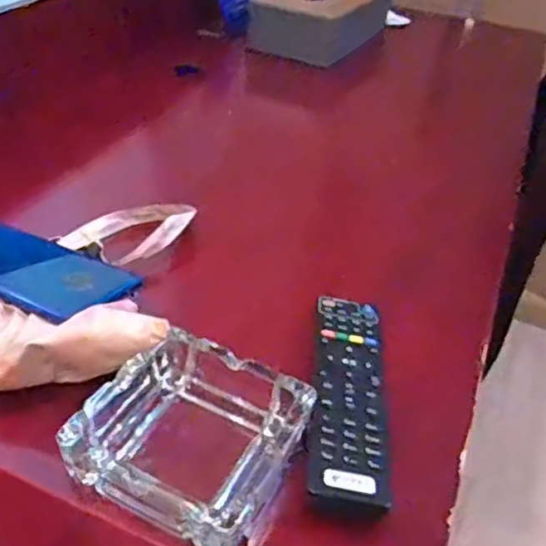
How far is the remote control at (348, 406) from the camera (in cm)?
39.0
